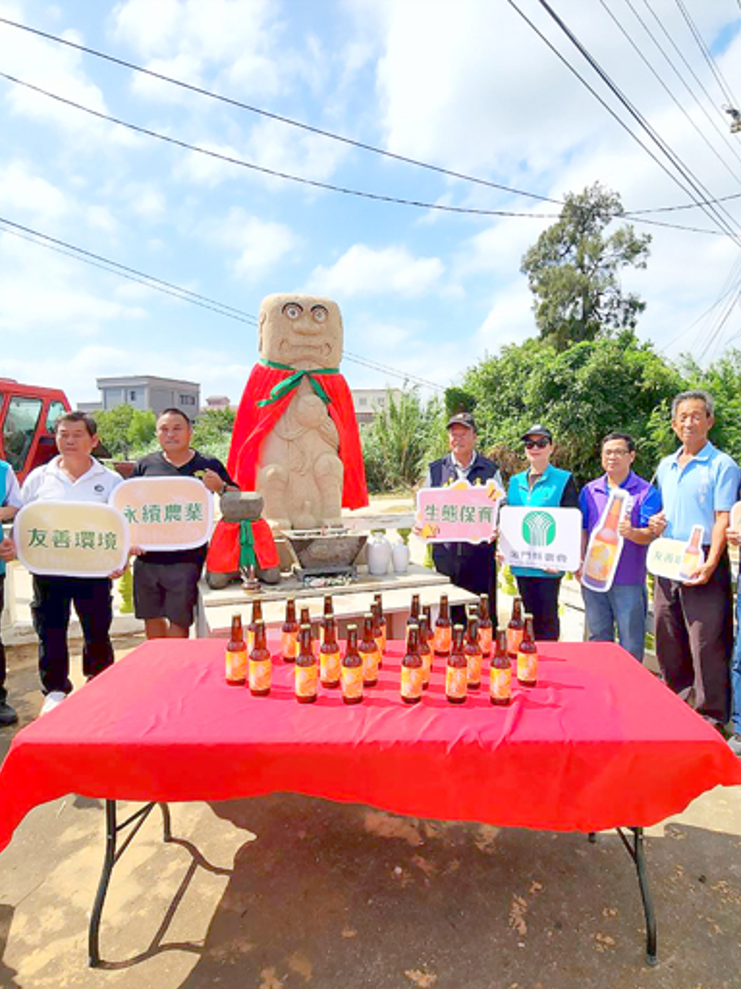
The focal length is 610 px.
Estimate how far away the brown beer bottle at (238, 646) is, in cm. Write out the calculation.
Edges: (236, 614), (236, 686)
Actual size ≈ 26.5 cm
Apparent size = 686 - 614 = 72 px
Depth = focal length · actual size / apparent size = 610 · 26.5 / 72 = 224.5 cm
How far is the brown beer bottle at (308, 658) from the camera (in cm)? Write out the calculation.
Edges: (305, 623), (307, 703)
Actual size ≈ 27.6 cm
Apparent size = √((307 - 305)² + (703 - 623)²) = 80 px
Depth = focal length · actual size / apparent size = 610 · 27.6 / 80 = 210.4 cm
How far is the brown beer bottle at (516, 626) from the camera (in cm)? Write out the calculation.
Edges: (520, 598), (509, 653)
Actual size ≈ 22.5 cm
Apparent size = √((520 - 509)² + (653 - 598)²) = 56 px
Depth = focal length · actual size / apparent size = 610 · 22.5 / 56 = 245.1 cm
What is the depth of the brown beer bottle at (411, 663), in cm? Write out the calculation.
Edges: (408, 624), (408, 704)
Actual size ≈ 27.4 cm
Apparent size = 704 - 624 = 80 px
Depth = focal length · actual size / apparent size = 610 · 27.4 / 80 = 208.9 cm
